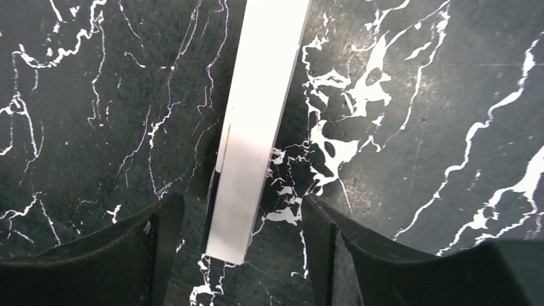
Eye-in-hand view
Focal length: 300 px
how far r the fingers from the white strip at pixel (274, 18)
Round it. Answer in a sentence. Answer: The white strip at pixel (274, 18) lies roughly 3 inches from the fingertips.
